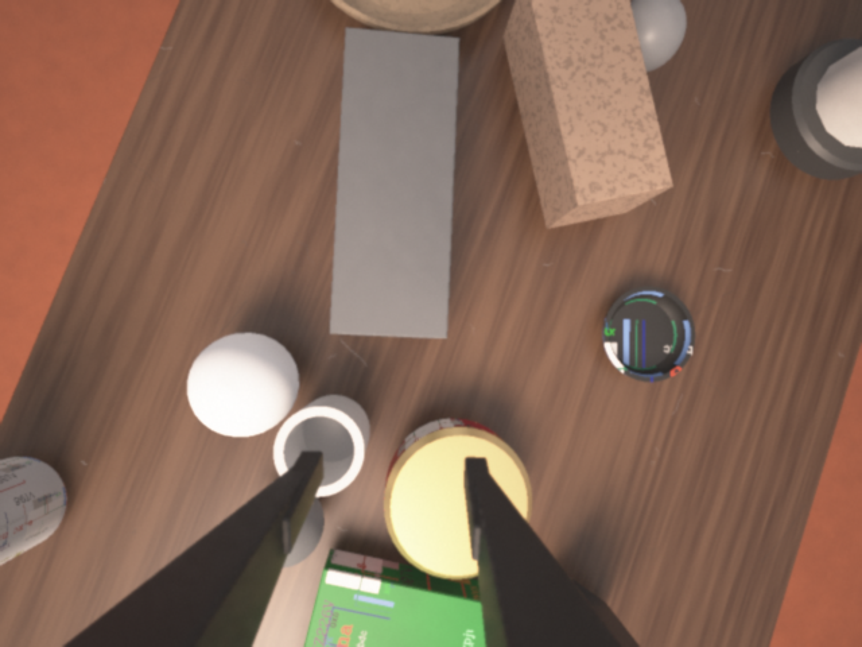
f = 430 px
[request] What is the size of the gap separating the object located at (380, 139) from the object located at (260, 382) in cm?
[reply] 2.7
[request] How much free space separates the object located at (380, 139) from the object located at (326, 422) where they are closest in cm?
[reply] 3.8
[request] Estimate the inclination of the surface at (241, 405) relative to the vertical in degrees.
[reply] 67
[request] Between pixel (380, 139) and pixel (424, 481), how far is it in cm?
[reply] 19.0
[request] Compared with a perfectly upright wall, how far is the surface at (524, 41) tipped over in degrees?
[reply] 0
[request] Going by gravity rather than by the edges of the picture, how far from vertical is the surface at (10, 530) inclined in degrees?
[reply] 0
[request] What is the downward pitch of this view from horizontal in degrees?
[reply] 85
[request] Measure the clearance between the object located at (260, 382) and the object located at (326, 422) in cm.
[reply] 0.4
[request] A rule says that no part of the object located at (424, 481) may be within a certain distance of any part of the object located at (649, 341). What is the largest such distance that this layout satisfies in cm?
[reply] 8.5
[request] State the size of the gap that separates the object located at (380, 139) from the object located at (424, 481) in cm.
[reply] 5.1
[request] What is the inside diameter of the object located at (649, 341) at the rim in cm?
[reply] 5.5
